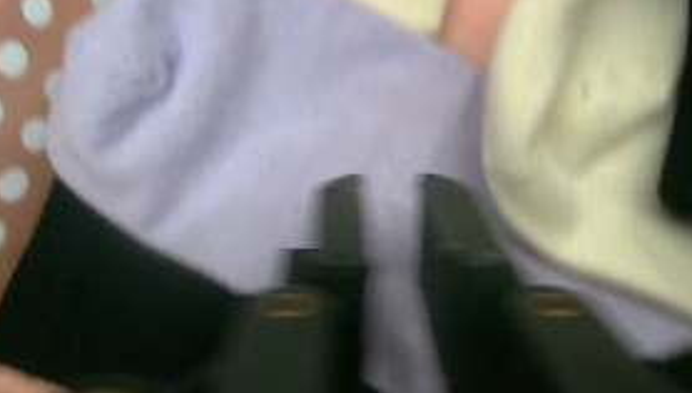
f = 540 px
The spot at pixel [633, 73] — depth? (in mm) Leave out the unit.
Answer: 108
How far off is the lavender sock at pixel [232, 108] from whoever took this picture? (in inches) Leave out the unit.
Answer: 4.9
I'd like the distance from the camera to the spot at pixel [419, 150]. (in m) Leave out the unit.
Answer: 0.117
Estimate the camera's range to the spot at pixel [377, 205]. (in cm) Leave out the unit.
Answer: 11.2
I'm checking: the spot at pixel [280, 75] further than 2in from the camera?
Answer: yep
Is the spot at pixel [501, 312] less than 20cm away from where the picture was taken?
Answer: yep
